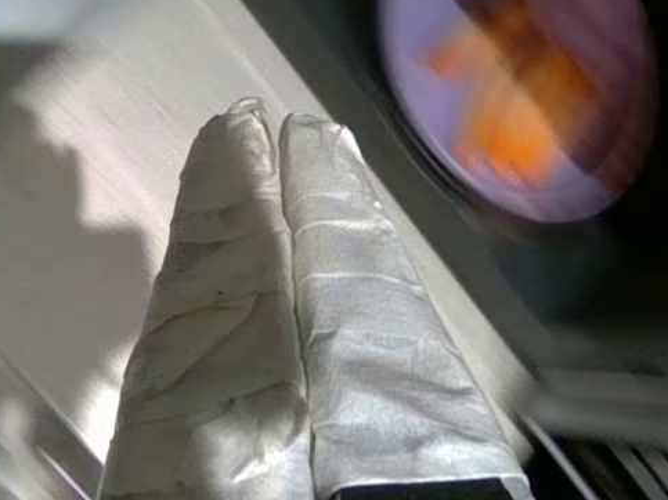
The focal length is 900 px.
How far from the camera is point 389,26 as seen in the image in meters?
0.482

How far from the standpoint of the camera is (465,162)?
50.7 centimetres

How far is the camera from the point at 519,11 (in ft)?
1.721

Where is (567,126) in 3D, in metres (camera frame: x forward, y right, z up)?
(0.537, 0.131, 0.071)

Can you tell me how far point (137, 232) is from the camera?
481 millimetres

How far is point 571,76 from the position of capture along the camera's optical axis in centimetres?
54.0

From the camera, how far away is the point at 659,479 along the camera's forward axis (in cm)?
54.4

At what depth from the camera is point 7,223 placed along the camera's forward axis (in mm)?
448

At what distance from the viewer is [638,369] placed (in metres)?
0.531

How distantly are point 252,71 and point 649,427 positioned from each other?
0.950 ft

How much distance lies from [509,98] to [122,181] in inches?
8.69

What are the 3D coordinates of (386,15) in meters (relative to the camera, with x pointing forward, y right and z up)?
(0.482, 0.027, 0.125)

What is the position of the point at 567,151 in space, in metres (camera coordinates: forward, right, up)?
(0.536, 0.130, 0.057)

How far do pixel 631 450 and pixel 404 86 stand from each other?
0.787ft

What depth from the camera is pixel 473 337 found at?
579 mm

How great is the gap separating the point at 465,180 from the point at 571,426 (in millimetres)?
166
